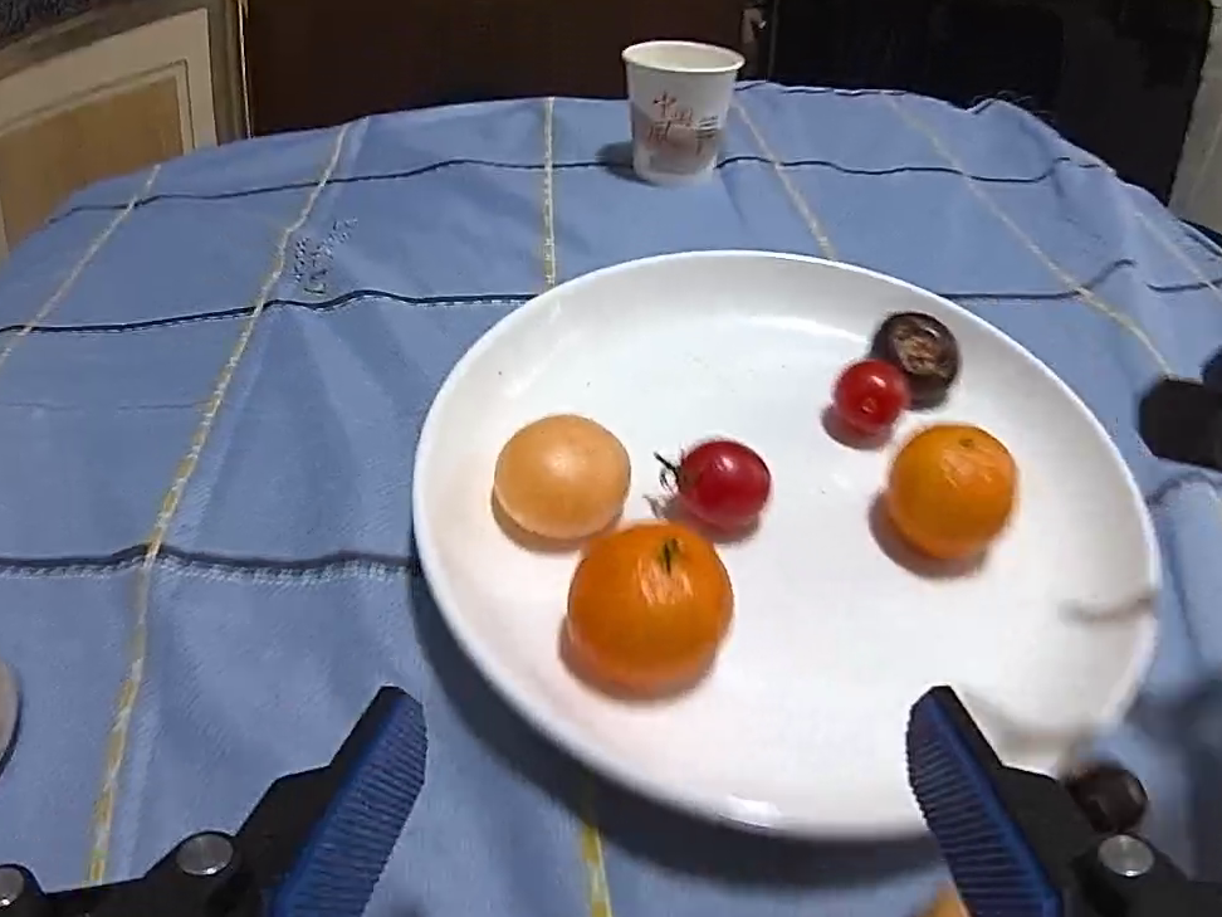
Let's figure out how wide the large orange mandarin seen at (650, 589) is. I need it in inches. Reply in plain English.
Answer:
I'd put it at 1.7 inches.
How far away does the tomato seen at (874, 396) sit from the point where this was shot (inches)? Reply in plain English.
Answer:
About 11.2 inches from the camera.
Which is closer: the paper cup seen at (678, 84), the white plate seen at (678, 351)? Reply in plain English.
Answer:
The nearer one is the white plate.
